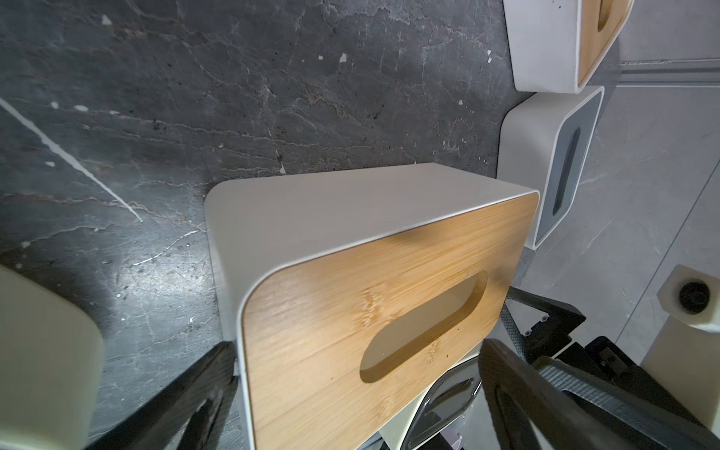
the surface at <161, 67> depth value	0.114 metres.
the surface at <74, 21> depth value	0.096 metres.
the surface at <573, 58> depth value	0.233 metres.
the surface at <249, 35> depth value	0.129 metres.
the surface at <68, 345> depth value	0.100 metres.
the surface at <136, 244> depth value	0.130 metres.
